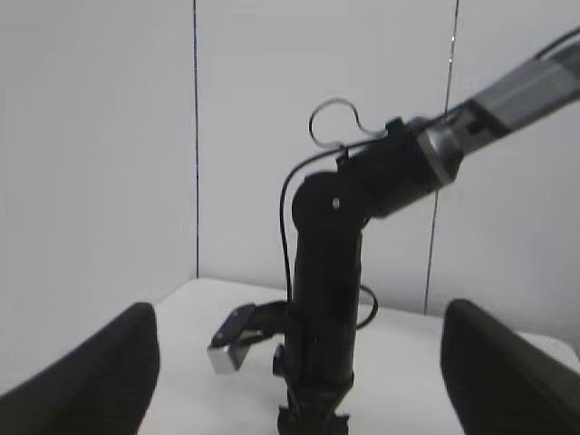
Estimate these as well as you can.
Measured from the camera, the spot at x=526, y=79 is 32 cm away.
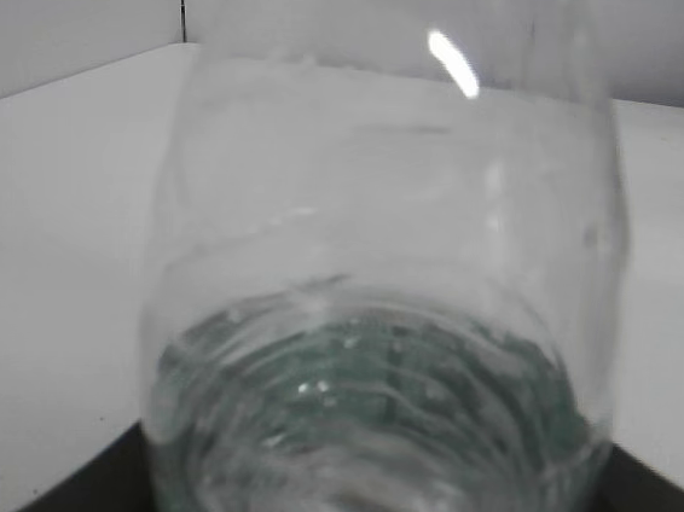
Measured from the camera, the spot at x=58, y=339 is 23 cm away.
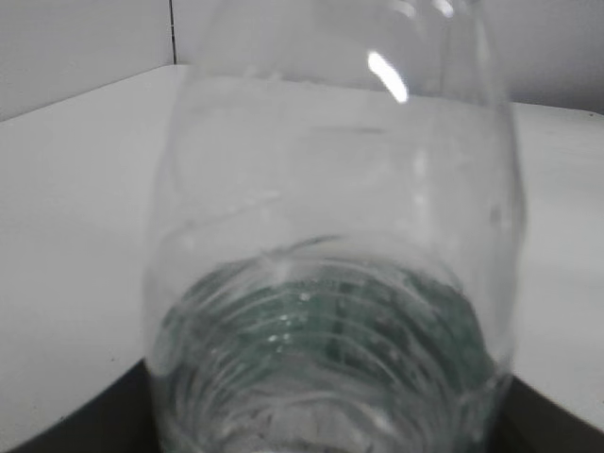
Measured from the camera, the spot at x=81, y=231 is 28 cm away.
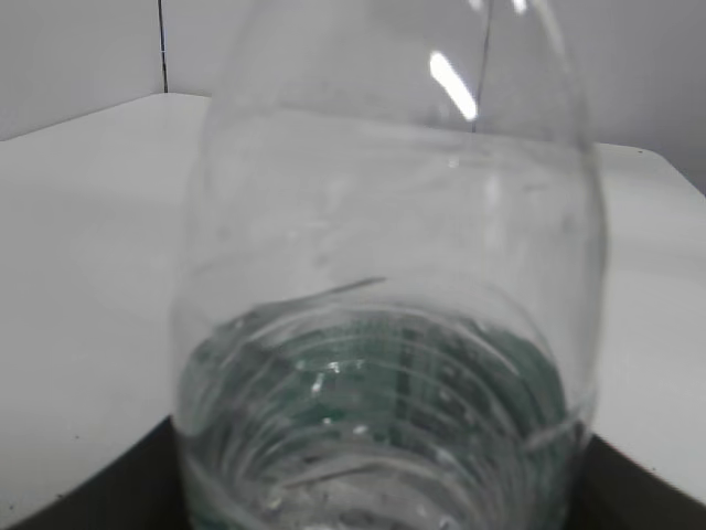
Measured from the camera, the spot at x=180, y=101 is 64 cm away.
